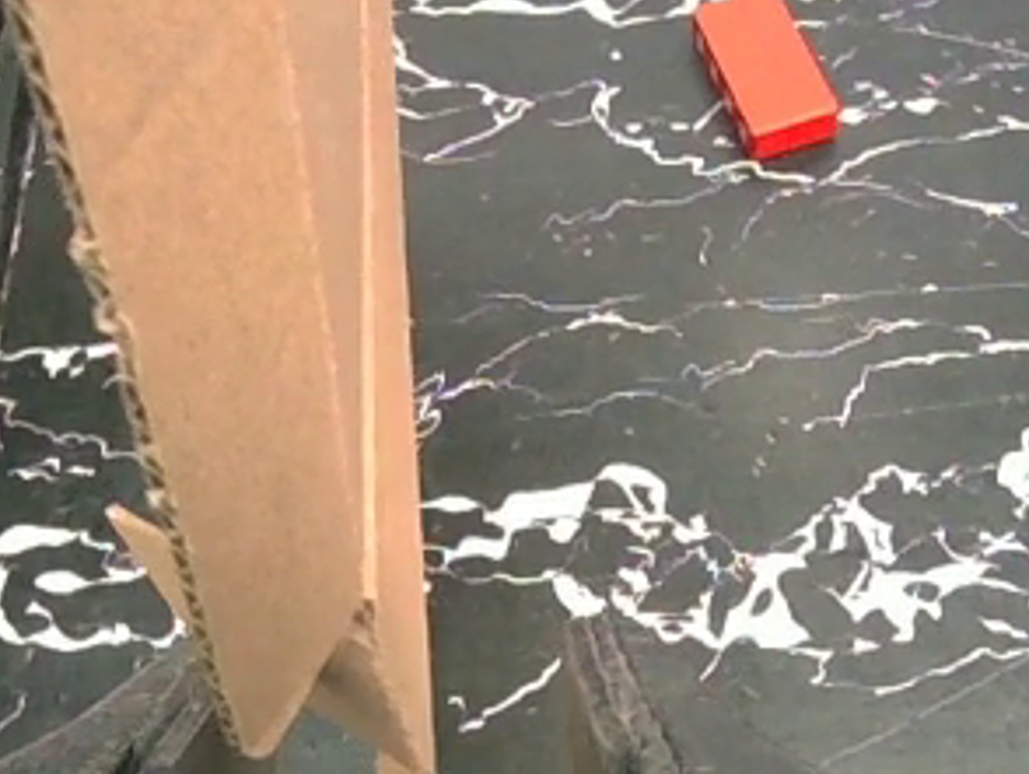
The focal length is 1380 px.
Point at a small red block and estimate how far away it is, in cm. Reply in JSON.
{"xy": [771, 78], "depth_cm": 43.6}
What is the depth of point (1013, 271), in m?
0.409
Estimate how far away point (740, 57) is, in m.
0.442
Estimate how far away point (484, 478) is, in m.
0.405
